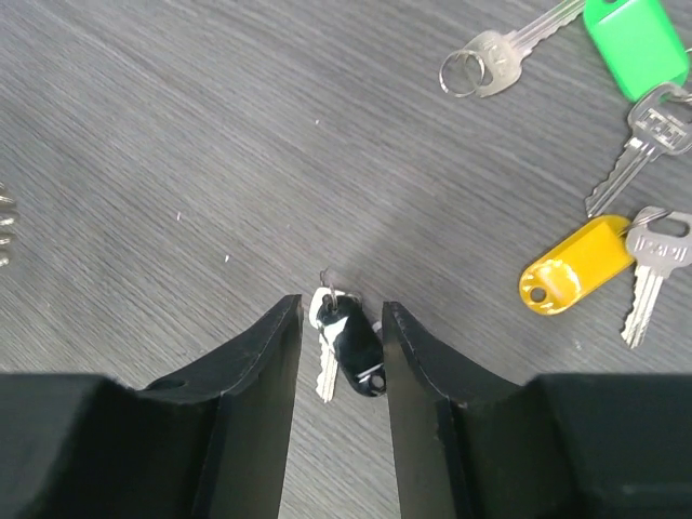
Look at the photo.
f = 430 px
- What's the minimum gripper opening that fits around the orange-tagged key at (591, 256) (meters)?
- 0.021 m
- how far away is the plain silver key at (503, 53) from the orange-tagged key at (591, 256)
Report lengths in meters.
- 0.087 m
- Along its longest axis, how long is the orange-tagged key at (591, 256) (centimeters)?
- 4.5 cm
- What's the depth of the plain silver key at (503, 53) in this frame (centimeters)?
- 16.7 cm
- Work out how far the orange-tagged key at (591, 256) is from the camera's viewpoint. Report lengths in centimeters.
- 15.9 cm
